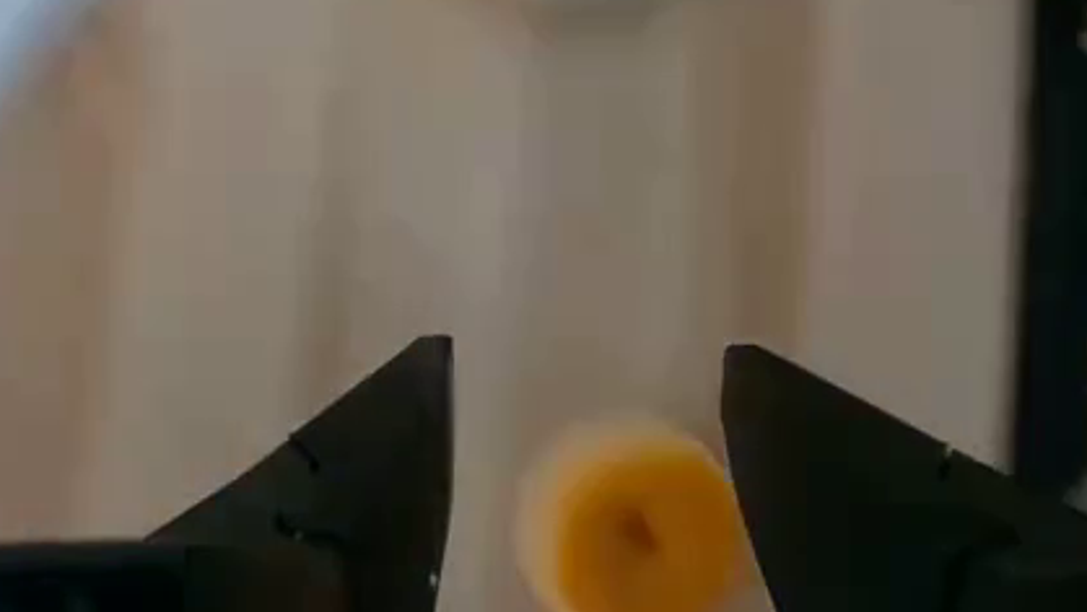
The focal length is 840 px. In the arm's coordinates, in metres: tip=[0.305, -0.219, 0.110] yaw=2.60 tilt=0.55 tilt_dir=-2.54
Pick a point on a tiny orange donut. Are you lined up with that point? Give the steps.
Tiny orange donut: at (634, 535)
Going straight down, the gripper lands at: (466, 367)
Gap right in the picture ≈ 0.037 m
Gap up in the picture ≈ -0.038 m
Picture right, in the arm's axes = (cos(yaw), sin(yaw)) = (cos(2.60), sin(2.60)) = (-0.857, 0.516)
Picture up, in the arm's axes = (-sin(yaw), cos(yaw)) = (-0.516, -0.857)
Move = gap right * picture right + gap up * picture up = 0.037 * (-0.857, 0.516) + (-0.038) * (-0.516, -0.857) = (-0.012, 0.052) m
New position = tip + move = (0.305, -0.219) + (-0.012, 0.052) = (0.293, -0.167) m
Distance to move = sqrt((-0.012)^2 + 0.052^2) = 0.053 m
Lined up (within 0.02 m)? 0.053 >= 0.02, so no
